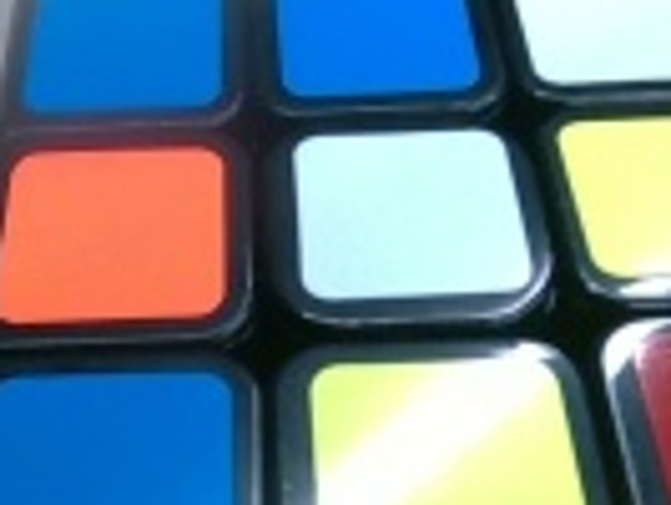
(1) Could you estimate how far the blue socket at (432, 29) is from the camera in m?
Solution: I can't answer that: there isn't a blue socket in the photo.
